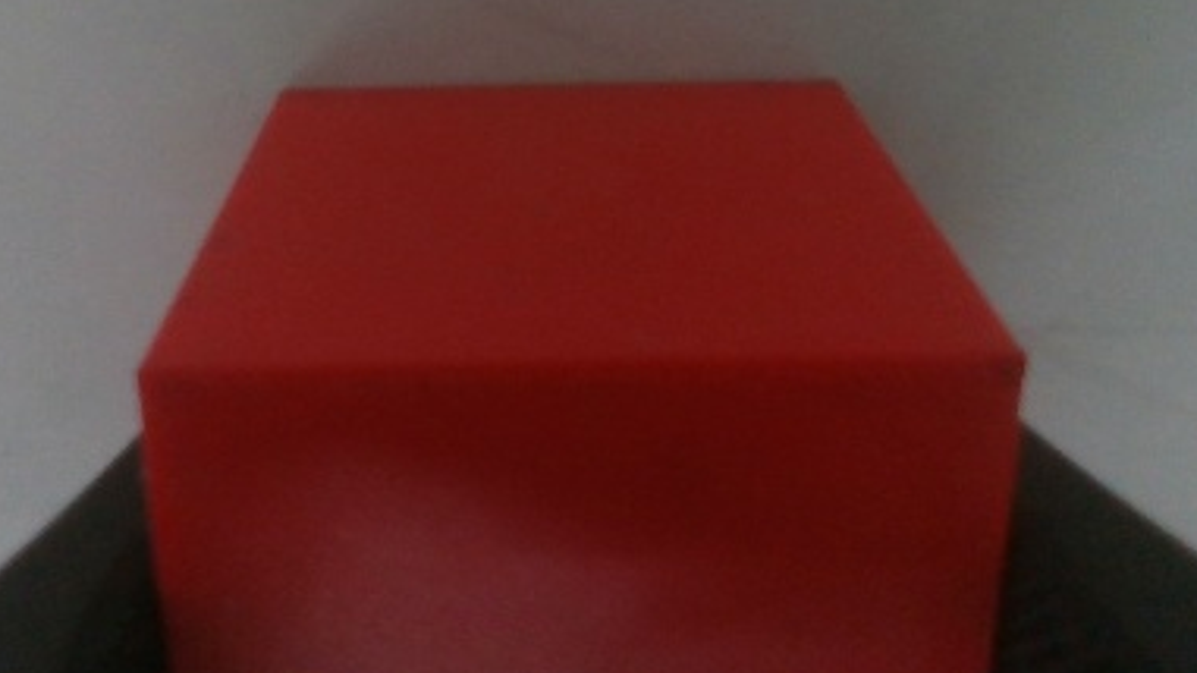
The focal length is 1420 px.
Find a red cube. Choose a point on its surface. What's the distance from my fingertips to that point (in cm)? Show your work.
Where the fingertips would meet: at (594, 478), depth ≈ 11.9 cm
Red cube: at (585, 360), depth ≈ 8.1 cm
Forward = object depth - fingertip depth = 8.1 - 11.9 = -3.8 cm
Right of the fingertips ≈ -0.2 cm
Down from the fingertips ≈ -1.6 cm
Total distance = √(forward² + right² + down²) = √((-3.8)² + (-0.2)² + (-1.6)²) = 4.1 cm
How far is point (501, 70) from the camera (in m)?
0.128
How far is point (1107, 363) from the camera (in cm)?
14.0
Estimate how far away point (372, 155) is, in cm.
11.0
